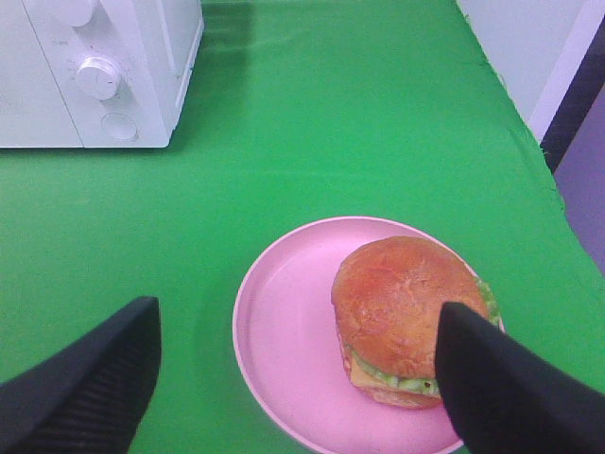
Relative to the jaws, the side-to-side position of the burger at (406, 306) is 3 in to the right.
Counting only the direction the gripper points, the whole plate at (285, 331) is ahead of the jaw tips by 9 in.
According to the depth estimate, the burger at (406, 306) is 12 in from the camera.
